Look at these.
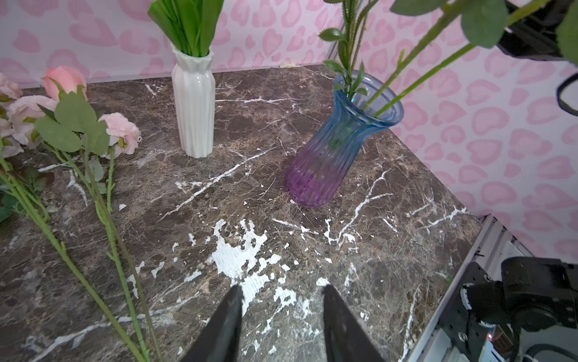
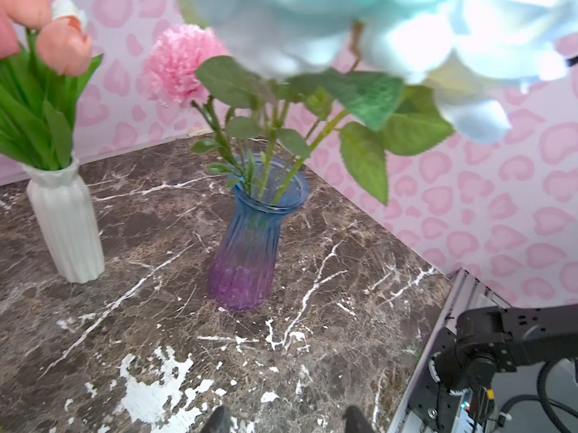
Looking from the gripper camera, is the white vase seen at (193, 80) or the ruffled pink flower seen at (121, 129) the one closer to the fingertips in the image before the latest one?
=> The white vase.
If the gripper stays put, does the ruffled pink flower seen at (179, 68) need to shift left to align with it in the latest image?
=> Nope.
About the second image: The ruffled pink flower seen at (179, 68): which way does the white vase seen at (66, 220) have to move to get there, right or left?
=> Right.
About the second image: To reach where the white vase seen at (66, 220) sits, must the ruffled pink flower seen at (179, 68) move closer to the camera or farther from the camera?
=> Farther.
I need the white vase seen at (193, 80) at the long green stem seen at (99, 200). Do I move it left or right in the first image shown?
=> Left.
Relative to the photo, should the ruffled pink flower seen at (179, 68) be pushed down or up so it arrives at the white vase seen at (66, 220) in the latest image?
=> Down.
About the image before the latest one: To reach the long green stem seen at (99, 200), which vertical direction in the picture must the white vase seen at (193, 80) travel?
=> Down.
